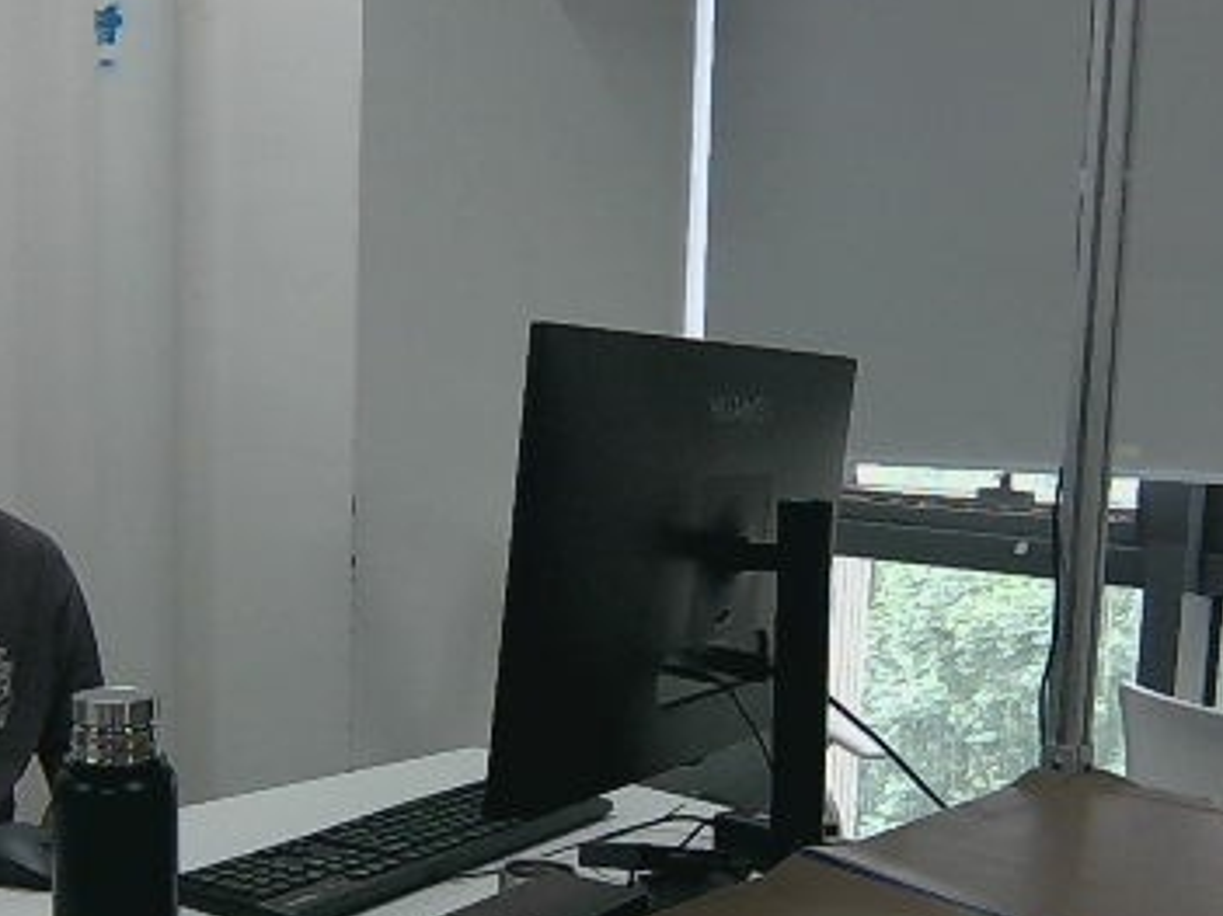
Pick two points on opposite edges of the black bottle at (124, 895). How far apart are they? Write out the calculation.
Physical size ≈ 6.7 cm
Endpoints: (55, 897), (177, 895)
Apparent size = √((177 − 55)² + (897 − 895)²) = 122 px
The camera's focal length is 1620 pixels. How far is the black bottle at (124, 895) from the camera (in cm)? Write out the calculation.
Depth = focal length × physical size ÷ apparent size = 1620 × 6.7 ÷ 122 = 89.0 cm
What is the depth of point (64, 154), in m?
2.637
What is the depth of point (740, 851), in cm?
126.8
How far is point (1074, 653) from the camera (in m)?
1.354
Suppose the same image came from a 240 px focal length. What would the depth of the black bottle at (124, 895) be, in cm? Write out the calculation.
Depth = focal length × physical size ÷ apparent size = 240 × 6.7 ÷ 122 = 13.2 cm
